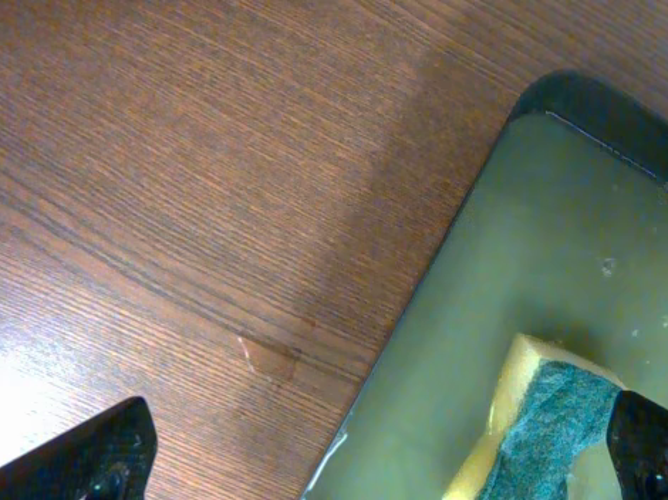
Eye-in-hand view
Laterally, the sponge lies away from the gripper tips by 7.6 centimetres right.
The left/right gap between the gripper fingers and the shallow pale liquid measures 10.0 centimetres right.
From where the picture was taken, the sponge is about 20.4 centimetres away.
